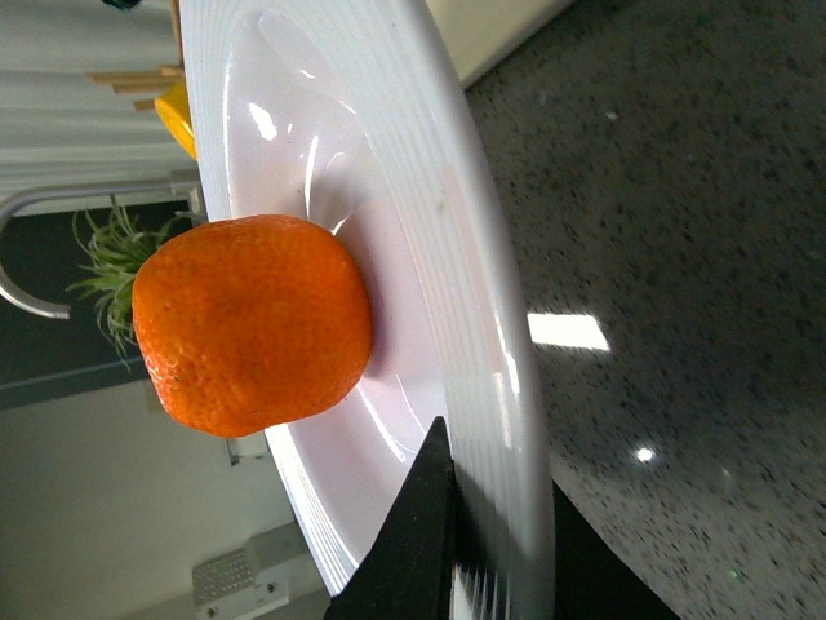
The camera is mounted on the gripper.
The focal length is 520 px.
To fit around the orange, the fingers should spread 6.4 cm.
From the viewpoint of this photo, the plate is 14.8 cm away.
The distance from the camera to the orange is 13.8 cm.
